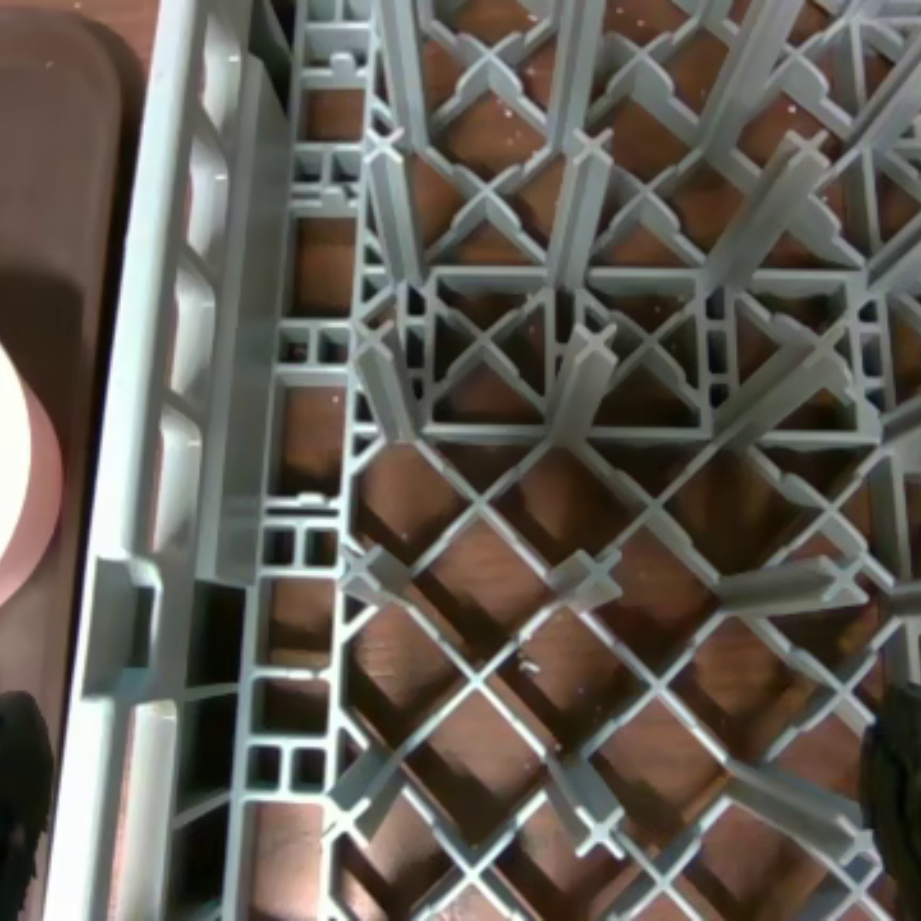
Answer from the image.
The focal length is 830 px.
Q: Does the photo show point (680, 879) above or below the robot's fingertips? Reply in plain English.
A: Point (680, 879) appears below the robot's fingertips in the photo.
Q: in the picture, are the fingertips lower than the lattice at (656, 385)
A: Yes.
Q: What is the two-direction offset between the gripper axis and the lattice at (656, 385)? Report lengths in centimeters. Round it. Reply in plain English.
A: It's 7 centimeters right and 2 centimeters down.
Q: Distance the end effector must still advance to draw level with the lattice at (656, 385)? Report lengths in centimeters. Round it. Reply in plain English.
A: Close to 19 centimeters.
